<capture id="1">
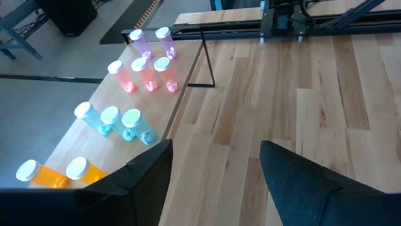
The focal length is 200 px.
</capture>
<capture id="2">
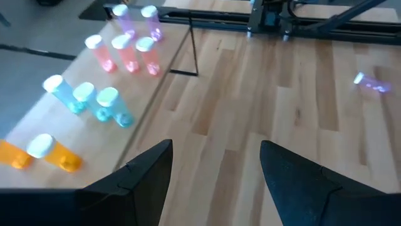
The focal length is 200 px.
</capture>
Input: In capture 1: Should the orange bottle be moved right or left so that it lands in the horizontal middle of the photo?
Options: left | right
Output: right
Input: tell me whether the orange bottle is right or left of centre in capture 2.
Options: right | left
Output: left
